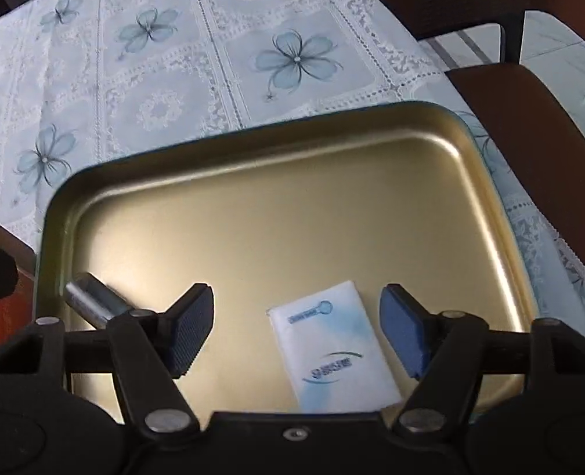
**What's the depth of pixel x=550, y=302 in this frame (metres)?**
about 0.244 metres

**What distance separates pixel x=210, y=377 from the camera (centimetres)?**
about 25.9 centimetres

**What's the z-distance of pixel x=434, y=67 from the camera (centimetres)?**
about 33.8 centimetres

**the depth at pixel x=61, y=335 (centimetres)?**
about 8.2 centimetres

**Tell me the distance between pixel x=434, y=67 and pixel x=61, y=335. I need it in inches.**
about 13.8 inches

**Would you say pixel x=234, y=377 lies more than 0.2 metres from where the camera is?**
yes

